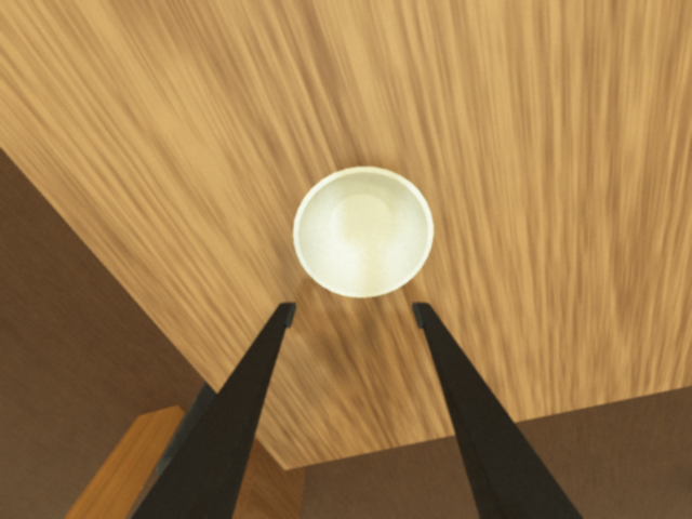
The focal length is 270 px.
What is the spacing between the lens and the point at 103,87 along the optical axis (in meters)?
0.171

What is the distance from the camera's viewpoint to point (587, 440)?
1351 millimetres

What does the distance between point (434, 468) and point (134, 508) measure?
1.908 m

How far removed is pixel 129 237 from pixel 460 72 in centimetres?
27.0

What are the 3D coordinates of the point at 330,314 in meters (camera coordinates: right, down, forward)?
(-0.015, 0.051, 0.249)

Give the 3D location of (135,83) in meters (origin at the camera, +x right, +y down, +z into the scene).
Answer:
(-0.134, -0.112, 0.170)

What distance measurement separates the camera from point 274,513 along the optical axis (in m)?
1.144

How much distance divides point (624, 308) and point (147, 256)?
42.4 centimetres

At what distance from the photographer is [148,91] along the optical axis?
17.1cm

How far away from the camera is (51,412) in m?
1.286

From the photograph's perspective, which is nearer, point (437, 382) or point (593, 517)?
point (437, 382)

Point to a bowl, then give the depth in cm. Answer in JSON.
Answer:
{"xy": [362, 231], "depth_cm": 20.8}

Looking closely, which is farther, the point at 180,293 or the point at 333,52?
the point at 180,293

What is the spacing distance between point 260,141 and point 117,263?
0.165 m

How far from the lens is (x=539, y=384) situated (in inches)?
11.36

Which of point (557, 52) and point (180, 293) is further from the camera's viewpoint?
point (180, 293)

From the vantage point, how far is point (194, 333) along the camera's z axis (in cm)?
26.1

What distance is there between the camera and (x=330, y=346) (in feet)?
0.875
